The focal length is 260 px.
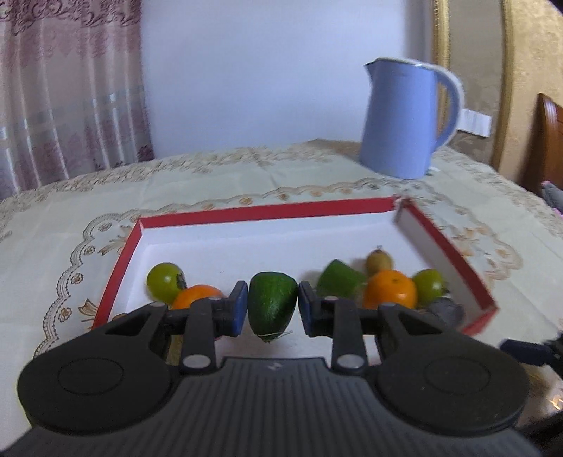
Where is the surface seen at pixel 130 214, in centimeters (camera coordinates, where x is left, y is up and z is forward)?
(20.5, 1.2, 33.4)

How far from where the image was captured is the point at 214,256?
25.9 centimetres

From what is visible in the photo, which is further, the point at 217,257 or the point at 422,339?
the point at 217,257

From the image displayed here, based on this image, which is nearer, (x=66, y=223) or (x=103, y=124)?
(x=66, y=223)

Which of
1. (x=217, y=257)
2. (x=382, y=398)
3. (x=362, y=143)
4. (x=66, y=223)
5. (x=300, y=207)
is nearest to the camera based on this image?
(x=382, y=398)

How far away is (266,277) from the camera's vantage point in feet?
0.48

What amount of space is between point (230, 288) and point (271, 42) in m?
1.00

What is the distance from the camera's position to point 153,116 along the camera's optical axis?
1.09m

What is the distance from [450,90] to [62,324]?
66.3 centimetres

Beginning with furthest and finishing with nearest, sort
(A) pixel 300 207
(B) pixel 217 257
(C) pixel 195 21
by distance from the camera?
1. (C) pixel 195 21
2. (A) pixel 300 207
3. (B) pixel 217 257

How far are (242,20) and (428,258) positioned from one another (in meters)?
1.06

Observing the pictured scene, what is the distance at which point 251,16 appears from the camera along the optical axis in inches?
31.69

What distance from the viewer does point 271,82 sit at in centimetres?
95.8

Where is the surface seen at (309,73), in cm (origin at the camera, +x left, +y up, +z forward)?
(-14.0, 59.3, 92.0)

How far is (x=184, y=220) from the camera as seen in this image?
271 mm

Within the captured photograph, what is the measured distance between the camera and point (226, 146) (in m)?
1.13

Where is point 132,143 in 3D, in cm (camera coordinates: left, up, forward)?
(67.7, 37.9, 108.2)

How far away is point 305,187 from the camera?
1.320 ft

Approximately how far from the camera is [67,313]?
182 mm

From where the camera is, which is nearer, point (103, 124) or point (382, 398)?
point (382, 398)

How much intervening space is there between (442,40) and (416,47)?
0.14 meters

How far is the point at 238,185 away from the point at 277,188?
6.2cm

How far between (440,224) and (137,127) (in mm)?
1259
